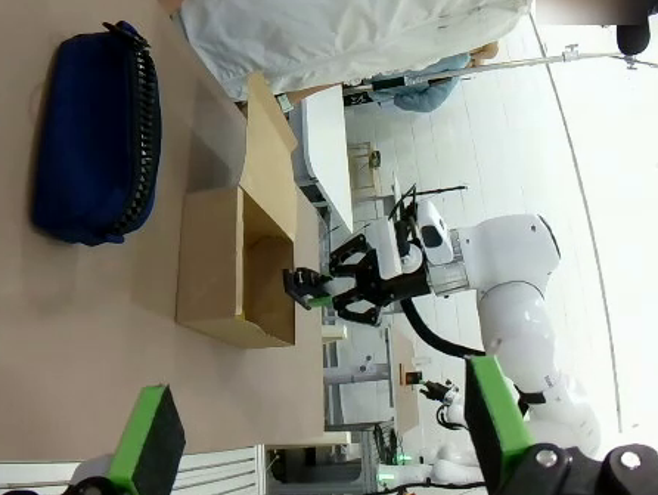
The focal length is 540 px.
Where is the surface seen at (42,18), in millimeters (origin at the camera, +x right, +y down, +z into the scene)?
(-281, -223, 439)

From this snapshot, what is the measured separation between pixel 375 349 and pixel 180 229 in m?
3.496

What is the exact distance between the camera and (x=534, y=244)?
0.676 meters

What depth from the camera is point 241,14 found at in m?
0.841

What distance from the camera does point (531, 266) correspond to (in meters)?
0.683

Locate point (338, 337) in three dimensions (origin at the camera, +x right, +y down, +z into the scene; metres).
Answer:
(0.033, 0.305, 1.795)

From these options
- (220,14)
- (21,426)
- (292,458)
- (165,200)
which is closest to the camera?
(21,426)

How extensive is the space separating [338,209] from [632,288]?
3.243 metres

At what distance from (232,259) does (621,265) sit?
409.2 centimetres

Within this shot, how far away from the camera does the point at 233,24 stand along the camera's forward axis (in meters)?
0.854

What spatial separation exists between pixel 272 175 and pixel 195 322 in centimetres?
28.0

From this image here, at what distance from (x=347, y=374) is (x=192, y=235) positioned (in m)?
2.217

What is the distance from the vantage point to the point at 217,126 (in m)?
0.856

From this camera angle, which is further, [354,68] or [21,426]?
[354,68]

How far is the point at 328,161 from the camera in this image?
5.359 feet

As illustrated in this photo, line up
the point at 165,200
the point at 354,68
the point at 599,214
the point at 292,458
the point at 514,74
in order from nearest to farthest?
the point at 165,200 → the point at 354,68 → the point at 292,458 → the point at 599,214 → the point at 514,74

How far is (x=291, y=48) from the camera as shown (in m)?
0.888

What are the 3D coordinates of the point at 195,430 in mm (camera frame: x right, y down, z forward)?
(-176, 244, 669)

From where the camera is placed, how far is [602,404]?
3.666 meters

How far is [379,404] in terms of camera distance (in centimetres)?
404.9

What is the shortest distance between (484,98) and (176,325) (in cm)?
449.0

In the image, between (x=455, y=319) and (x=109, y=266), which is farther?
(x=455, y=319)

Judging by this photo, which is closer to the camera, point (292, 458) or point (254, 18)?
point (254, 18)
